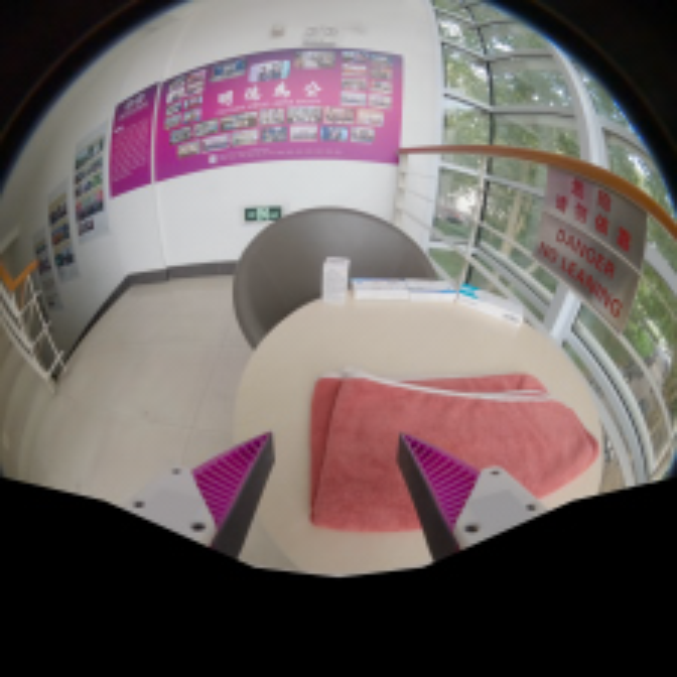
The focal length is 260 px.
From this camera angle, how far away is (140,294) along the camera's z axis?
6.751 feet

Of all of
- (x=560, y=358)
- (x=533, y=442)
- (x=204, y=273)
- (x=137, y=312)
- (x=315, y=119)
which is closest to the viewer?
(x=533, y=442)

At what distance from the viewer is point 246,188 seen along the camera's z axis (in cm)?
189.7

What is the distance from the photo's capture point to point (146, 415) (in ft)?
3.450

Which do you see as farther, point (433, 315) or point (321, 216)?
point (321, 216)

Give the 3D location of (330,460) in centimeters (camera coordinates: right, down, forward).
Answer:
(-0.7, 11.3, 22.5)

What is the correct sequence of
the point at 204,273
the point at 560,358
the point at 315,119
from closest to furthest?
the point at 560,358 → the point at 315,119 → the point at 204,273

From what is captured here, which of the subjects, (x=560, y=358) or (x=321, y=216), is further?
(x=321, y=216)

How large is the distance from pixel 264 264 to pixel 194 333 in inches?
38.52

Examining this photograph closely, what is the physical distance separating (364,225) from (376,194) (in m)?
1.199

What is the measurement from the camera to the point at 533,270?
178.3 cm

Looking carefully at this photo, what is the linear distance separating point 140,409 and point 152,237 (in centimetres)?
183.4

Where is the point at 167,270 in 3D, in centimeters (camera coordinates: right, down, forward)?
(-175.0, -68.6, 222.9)

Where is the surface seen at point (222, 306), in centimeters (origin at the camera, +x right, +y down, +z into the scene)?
(-89.6, -23.7, 188.8)

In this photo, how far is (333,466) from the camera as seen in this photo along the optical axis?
220mm

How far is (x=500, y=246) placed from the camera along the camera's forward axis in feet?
7.062

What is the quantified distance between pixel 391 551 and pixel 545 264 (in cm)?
78.5

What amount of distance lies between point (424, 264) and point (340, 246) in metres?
0.365

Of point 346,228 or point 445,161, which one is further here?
point 445,161

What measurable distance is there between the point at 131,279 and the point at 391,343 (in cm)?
302.8

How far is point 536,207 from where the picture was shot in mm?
1516

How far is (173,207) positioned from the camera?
1878mm

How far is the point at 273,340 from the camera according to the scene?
396 millimetres
